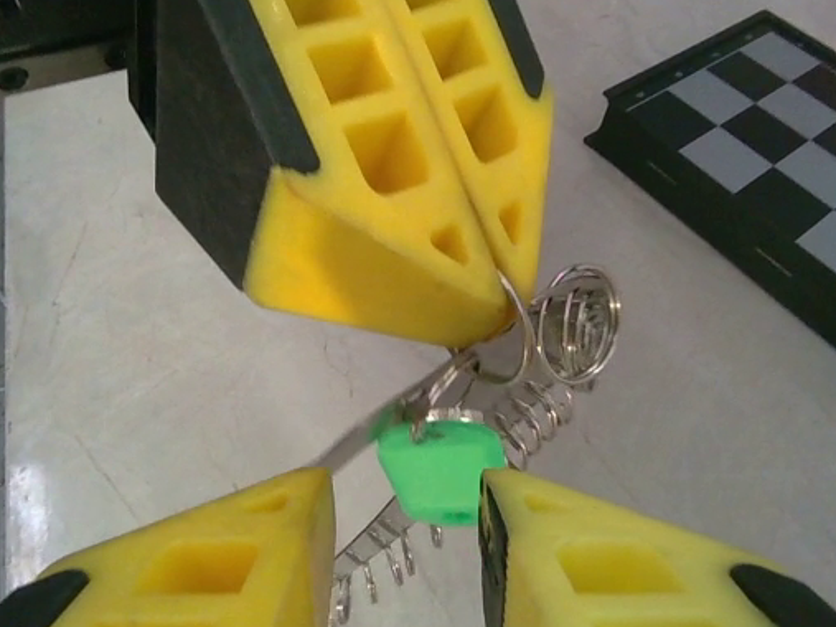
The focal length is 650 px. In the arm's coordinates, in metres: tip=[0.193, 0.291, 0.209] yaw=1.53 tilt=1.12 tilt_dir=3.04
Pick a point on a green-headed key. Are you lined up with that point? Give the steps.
Green-headed key: pixel (439, 467)
Spot straight below the gripper: below the image
Offset right in the image ~ 0.007 m
Offset up in the image ~ 0.009 m
Image right, in the arm's axes = (cos(yaw), sin(yaw)) = (cos(1.53), sin(1.53)) = (0.041, 0.999)
Image up, in the arm's axes = (-sin(yaw), cos(yaw)) = (-0.999, 0.041)
Move = offset right * image right + offset up * image up = 0.007 * (0.041, 0.999) + 0.009 * (-0.999, 0.041) = (-0.009, 0.007) m
Goal = tip + move = (0.193, 0.291) + (-0.009, 0.007) = (0.184, 0.298) m
Length of the move = sqrt((-0.009)**2 + 0.007**2) = 0.011 m
Lined up (within 0.02 m)? 0.011 < 0.02, so yes
